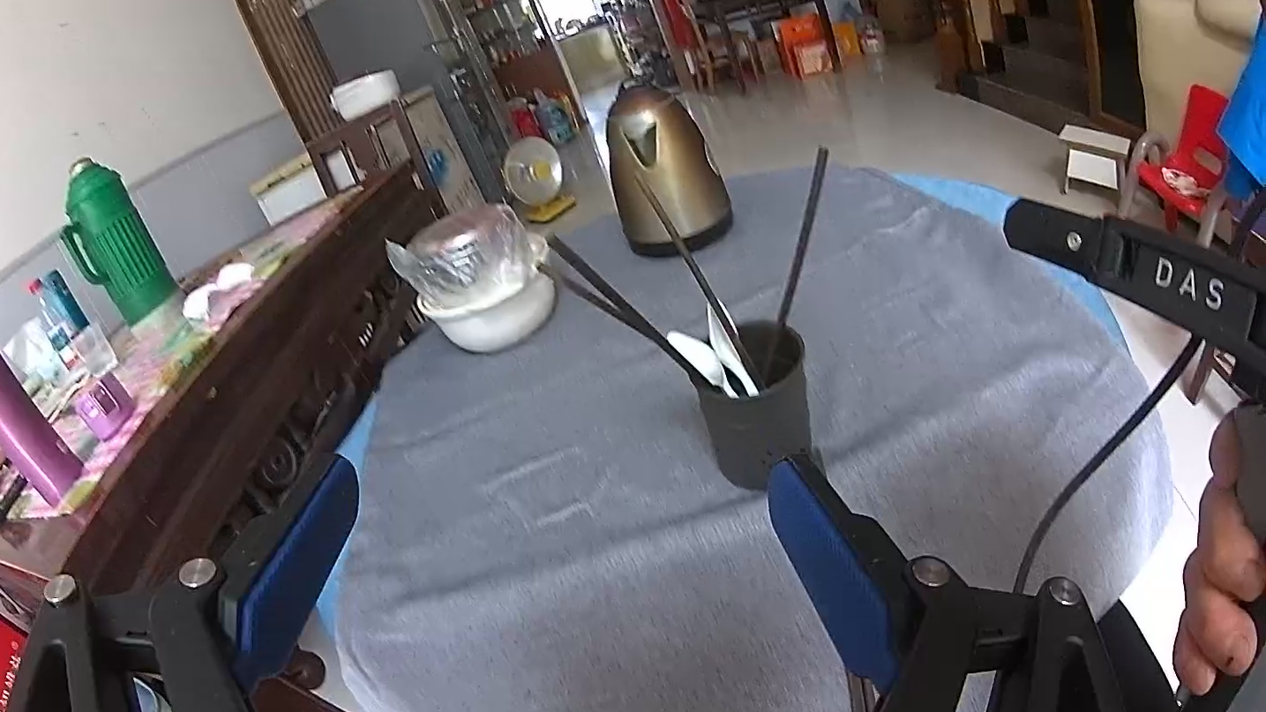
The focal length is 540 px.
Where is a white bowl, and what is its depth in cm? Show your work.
Location: (504, 323)
Endpoints: (441, 330), (554, 302)
Span in pixels = √((554 − 441)² + (330 − 302)²) = 116 px
Physical span ≈ 14.2 cm
Depth = focal length × physical span / span in pixels = 540 × 14.2 / 116 = 66.1 cm
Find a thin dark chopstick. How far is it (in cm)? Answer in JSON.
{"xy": [636, 176], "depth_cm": 65.2}
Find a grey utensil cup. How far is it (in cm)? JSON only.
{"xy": [759, 430], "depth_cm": 32.2}
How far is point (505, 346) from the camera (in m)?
0.654
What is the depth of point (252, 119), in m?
2.002
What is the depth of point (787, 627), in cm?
26.0
